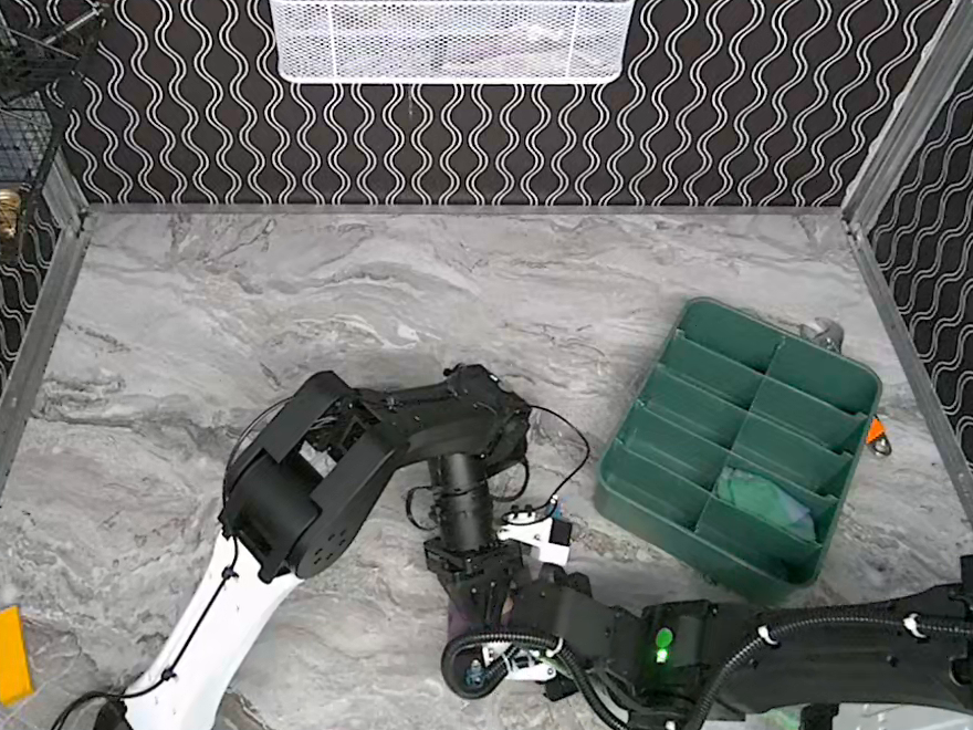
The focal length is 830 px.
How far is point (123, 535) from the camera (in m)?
0.92
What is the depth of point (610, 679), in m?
0.63
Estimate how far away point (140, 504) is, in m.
0.95
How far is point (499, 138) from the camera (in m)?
1.17
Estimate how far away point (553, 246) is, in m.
1.19
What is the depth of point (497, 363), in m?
1.06
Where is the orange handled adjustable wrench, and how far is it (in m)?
(878, 439), 0.979 m
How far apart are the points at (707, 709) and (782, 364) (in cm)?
50.1
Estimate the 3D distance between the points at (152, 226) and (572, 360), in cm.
63.7
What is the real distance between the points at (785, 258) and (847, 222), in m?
0.15
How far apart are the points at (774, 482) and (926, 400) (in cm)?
34.7
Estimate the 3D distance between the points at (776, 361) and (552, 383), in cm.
26.6
